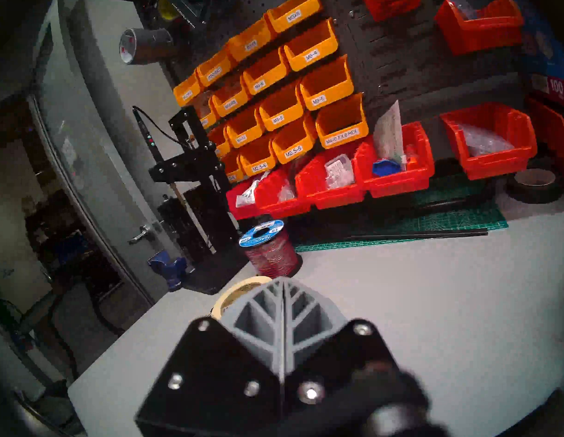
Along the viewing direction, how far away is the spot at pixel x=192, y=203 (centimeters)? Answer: 62.2cm.
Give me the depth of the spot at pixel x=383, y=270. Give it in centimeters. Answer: 32.3cm.
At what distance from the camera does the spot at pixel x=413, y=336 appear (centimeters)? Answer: About 21.3cm.
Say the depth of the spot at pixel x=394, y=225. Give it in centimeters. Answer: Its depth is about 40.7cm.
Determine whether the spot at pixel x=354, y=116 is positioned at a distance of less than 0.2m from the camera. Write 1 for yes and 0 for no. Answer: 0
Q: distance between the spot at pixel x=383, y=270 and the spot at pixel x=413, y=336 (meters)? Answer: 0.120m or so.
